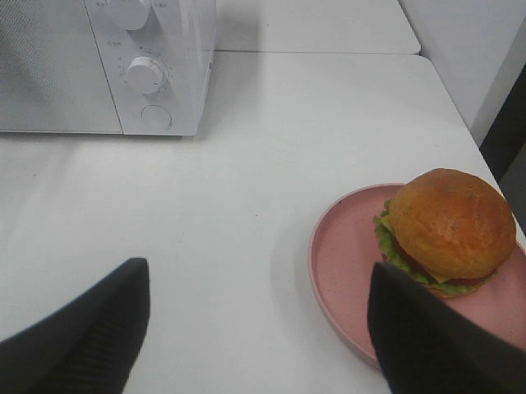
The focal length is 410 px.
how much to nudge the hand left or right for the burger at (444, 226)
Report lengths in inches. right 5.7
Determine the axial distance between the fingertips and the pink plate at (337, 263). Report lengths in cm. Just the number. 23.4
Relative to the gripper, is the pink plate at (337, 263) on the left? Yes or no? No
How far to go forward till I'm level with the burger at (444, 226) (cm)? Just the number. 18.4
